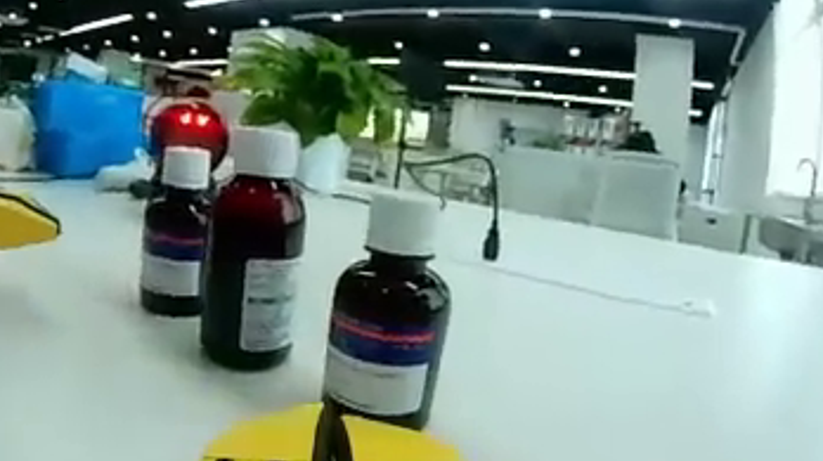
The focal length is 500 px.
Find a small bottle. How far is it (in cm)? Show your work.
Location: (256, 249)
Edges: (209, 243), (298, 253)
Apparent size = sqrt((298 - 209)**2 + (253 - 243)**2) = 90 px
Actual size ~ 4.3 cm
Distance = focal length * actual size / apparent size = 500 * 4.3 / 90 = 23.9 cm
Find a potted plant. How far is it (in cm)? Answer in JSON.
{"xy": [318, 91], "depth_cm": 94.5}
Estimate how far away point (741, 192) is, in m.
3.545
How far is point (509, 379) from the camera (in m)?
0.248
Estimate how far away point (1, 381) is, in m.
0.163
